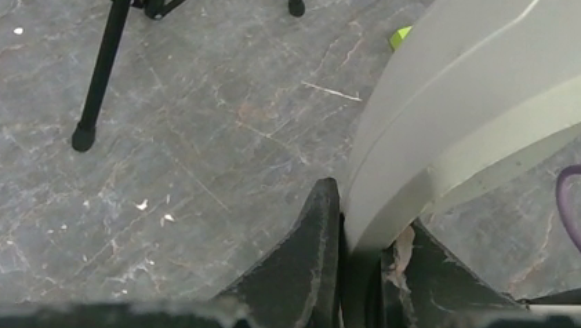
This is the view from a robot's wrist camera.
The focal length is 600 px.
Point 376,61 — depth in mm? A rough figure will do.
684 mm
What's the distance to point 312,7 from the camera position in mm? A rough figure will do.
686 mm
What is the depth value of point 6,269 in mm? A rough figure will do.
515 mm
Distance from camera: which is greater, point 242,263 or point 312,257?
point 242,263
